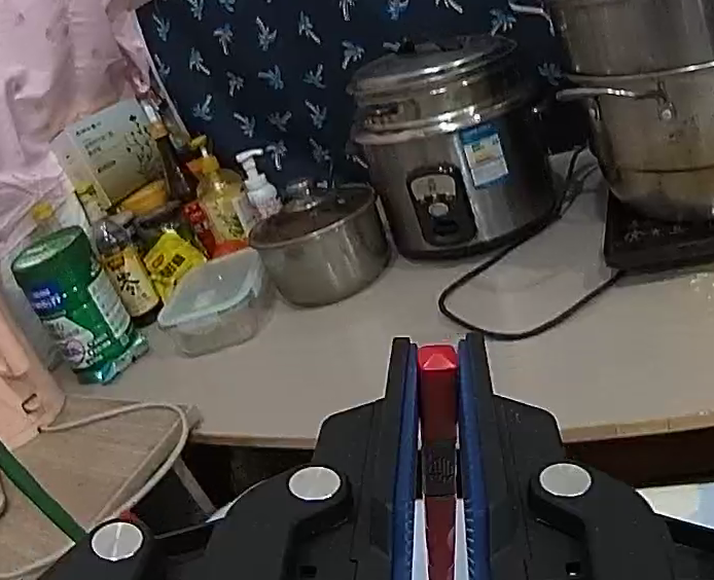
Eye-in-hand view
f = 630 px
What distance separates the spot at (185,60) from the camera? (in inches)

Roughly 45.9 in.

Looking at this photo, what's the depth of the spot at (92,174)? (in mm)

About 1059 mm from the camera.

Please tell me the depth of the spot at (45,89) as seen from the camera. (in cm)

I'd say 99.0 cm.

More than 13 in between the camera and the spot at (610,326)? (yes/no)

yes

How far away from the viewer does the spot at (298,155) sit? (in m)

1.213 m.

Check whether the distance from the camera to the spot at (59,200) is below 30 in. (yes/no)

no

